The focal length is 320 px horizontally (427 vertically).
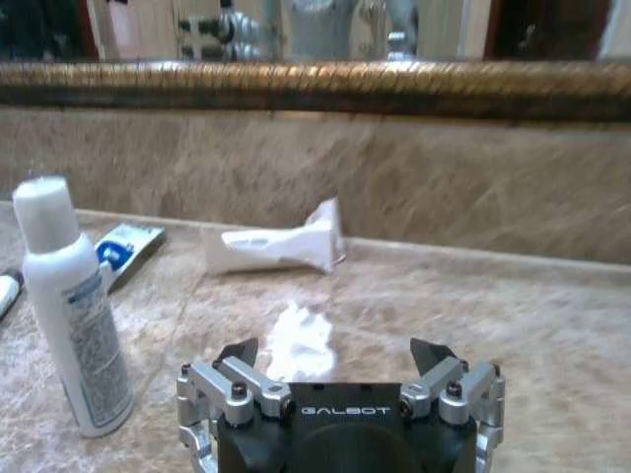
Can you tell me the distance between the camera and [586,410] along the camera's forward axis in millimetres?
249

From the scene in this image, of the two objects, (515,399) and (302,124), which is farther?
(302,124)

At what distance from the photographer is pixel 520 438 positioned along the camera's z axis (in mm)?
232

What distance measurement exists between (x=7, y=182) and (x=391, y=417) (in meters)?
0.738

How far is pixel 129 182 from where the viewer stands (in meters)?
0.512

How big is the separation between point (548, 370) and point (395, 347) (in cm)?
13.2

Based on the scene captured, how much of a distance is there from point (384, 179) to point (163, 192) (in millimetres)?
341

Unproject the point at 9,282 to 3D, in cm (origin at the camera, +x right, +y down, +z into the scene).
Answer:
(-34.4, 3.2, 35.5)

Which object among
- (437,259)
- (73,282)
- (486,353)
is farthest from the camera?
(437,259)

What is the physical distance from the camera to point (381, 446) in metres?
0.107

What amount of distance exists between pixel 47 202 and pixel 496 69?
16.20 inches

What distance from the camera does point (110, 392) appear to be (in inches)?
9.10

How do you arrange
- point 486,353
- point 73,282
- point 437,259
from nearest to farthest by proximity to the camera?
1. point 73,282
2. point 486,353
3. point 437,259

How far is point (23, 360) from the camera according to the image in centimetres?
29.5

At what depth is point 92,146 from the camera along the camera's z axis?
1.660ft

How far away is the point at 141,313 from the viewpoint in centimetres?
34.4

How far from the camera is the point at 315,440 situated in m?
0.110

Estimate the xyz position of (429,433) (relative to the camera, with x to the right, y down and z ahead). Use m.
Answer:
(0.040, 0.051, 0.115)

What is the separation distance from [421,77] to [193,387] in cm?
34.4

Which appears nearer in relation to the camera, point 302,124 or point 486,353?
point 486,353

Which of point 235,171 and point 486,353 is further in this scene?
point 235,171

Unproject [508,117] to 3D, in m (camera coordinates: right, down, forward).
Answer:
(0.223, -0.111, 0.376)

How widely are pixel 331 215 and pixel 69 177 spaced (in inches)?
17.83
